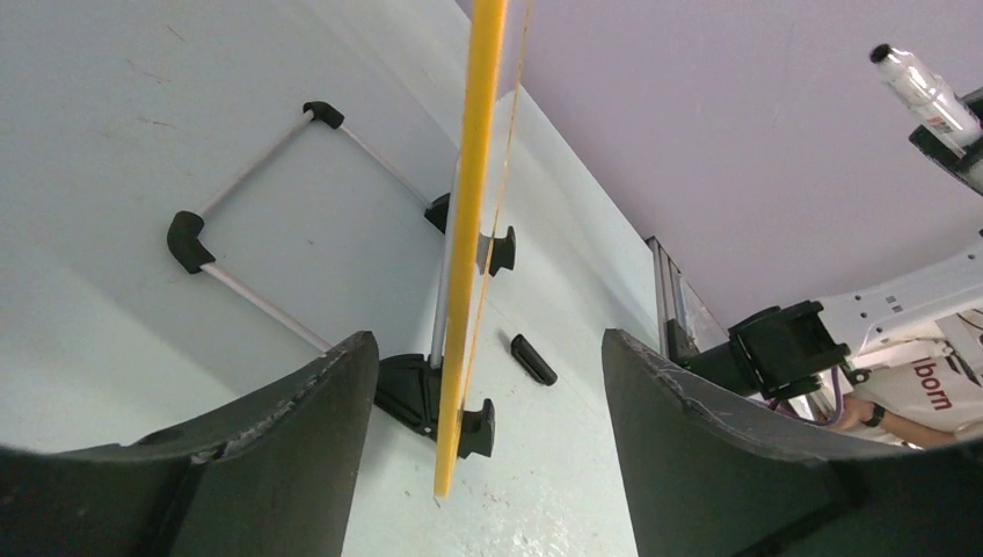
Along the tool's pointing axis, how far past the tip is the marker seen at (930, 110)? 57 mm
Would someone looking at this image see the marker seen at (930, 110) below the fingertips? no
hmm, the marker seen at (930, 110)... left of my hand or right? right
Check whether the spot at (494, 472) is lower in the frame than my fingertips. yes
